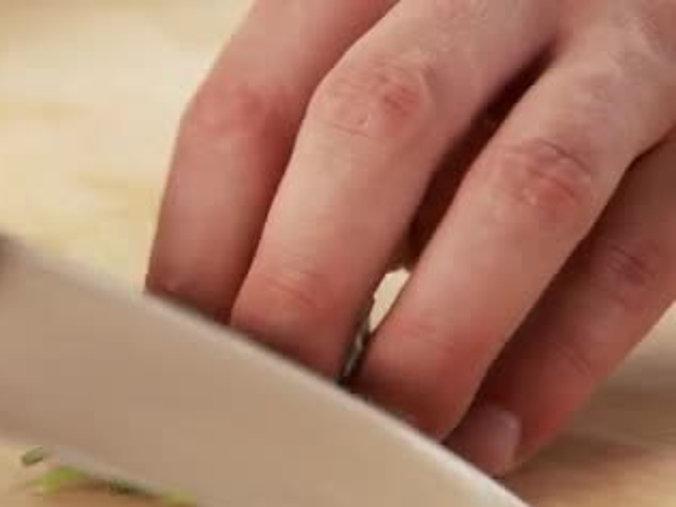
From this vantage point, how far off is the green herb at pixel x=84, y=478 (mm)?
557 millimetres.
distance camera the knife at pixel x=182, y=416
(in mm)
526 millimetres.
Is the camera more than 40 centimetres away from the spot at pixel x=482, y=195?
Yes.
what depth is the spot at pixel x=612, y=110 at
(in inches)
22.3 inches.
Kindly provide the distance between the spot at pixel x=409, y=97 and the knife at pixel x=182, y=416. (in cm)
8.0 centimetres.
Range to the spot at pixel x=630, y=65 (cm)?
57.7 centimetres.
